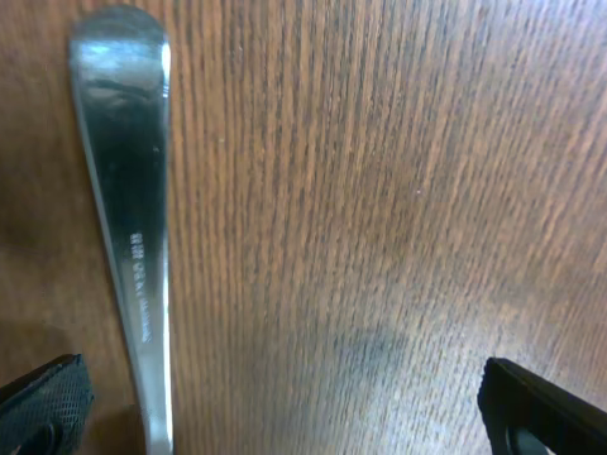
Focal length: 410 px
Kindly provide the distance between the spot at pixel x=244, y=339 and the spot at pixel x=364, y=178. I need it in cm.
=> 5.6
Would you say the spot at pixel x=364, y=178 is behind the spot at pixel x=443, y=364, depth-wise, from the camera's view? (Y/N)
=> N
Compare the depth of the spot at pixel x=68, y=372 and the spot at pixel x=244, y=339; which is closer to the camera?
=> spot at pixel x=68, y=372
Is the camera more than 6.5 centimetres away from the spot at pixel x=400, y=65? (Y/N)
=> Y
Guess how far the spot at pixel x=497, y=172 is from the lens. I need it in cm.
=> 10.1
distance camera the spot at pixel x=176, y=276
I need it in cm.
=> 10.5
